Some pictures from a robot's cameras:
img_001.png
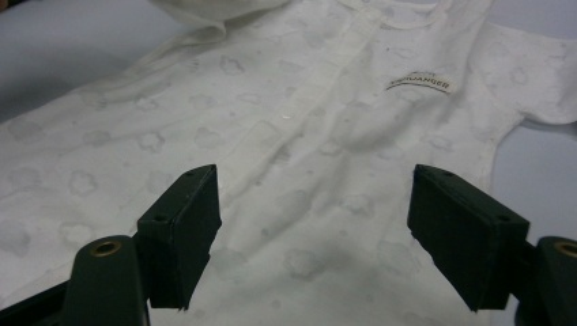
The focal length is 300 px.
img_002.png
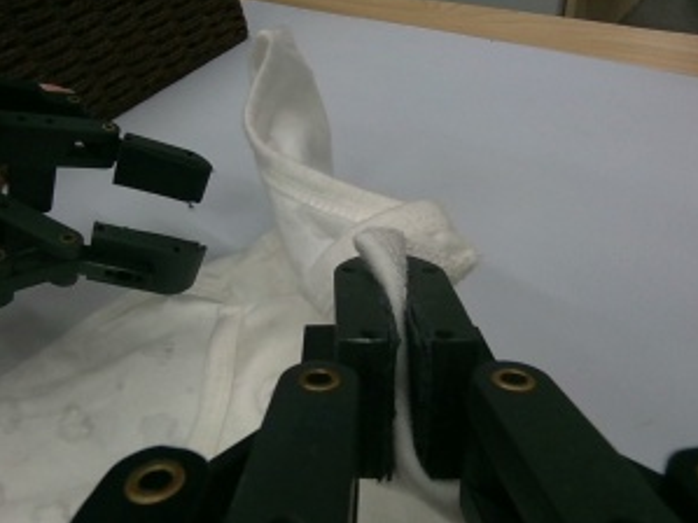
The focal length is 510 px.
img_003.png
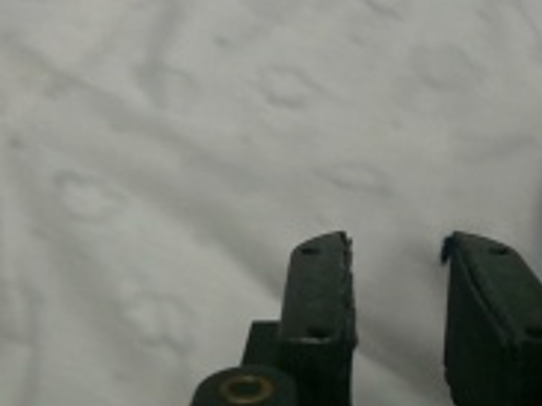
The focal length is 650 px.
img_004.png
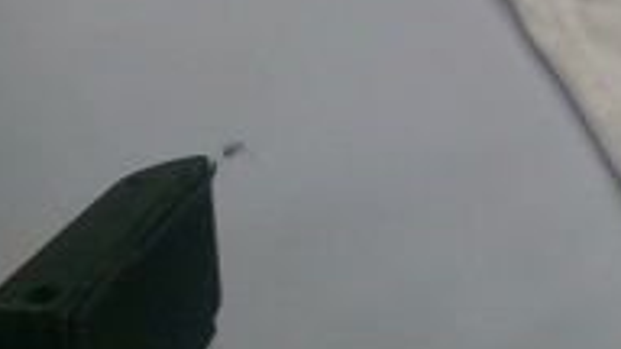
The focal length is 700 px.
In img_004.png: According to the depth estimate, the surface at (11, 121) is 23.4 centimeters from the camera.
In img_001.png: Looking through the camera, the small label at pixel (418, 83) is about 18.9 centimeters away.
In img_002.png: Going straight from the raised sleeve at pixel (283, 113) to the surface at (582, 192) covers 15.5 centimeters.
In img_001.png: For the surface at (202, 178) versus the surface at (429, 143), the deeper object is the surface at (429, 143).
